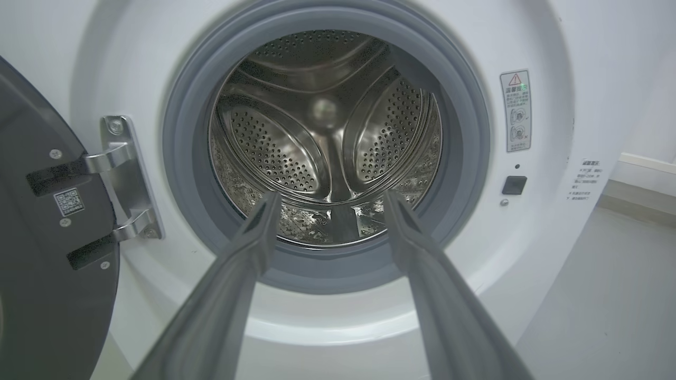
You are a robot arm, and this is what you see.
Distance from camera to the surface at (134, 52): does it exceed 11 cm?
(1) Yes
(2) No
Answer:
1
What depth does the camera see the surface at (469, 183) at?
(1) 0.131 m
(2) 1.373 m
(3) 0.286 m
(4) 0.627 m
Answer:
3
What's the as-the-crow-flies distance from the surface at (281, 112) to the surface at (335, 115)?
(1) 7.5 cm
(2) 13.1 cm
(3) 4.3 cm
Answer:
2
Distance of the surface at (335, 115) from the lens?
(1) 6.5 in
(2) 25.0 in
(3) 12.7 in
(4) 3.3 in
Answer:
2
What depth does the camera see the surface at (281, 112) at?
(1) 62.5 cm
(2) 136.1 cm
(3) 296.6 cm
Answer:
1
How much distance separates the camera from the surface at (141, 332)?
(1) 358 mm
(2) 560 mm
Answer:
1
